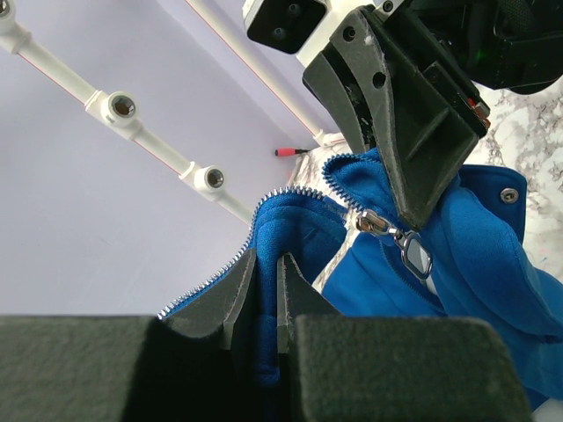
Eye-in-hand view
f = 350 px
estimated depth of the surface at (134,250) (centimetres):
66.7
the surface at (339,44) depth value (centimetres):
19.4
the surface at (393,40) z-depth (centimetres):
18.6
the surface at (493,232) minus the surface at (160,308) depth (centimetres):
-52.8
